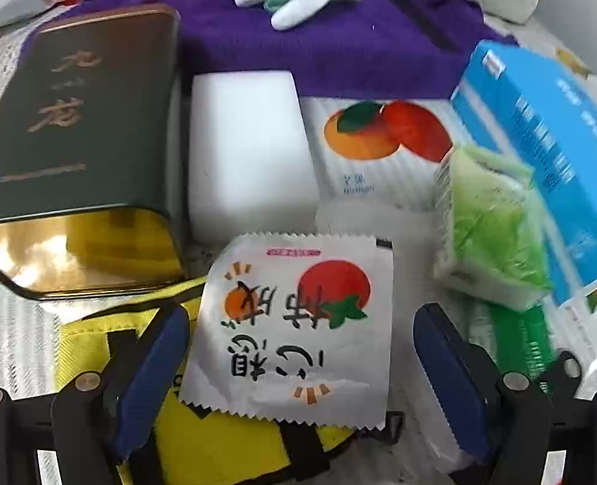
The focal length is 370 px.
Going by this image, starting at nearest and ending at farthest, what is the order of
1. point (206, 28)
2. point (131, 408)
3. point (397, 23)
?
point (131, 408)
point (206, 28)
point (397, 23)

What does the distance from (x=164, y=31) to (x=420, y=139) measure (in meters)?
0.15

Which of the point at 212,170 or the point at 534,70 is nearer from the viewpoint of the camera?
the point at 212,170

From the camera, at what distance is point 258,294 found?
115 millimetres

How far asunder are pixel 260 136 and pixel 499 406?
12.7 centimetres

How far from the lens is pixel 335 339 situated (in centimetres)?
10.5

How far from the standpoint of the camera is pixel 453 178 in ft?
0.50

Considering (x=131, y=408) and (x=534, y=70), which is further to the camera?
(x=534, y=70)

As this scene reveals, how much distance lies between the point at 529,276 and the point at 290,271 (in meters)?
0.10

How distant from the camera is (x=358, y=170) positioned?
183mm

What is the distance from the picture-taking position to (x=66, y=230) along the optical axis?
0.288 feet

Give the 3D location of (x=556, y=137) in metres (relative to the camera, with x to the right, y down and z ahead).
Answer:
(0.130, -0.050, 0.143)

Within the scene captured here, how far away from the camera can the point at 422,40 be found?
262 millimetres

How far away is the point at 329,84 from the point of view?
19.8cm

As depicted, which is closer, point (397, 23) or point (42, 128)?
point (42, 128)

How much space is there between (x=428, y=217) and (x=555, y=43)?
1.495 feet

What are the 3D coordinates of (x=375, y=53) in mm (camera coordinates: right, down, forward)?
(45, -108, 186)

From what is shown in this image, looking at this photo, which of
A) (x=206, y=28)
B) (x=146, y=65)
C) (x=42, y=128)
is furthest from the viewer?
(x=206, y=28)

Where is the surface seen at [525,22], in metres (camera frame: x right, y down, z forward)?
(0.319, -0.300, 0.364)

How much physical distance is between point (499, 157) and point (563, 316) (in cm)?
9.2

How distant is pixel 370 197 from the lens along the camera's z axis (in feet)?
0.57

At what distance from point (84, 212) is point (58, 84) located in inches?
2.39

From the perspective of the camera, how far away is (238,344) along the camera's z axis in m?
0.11
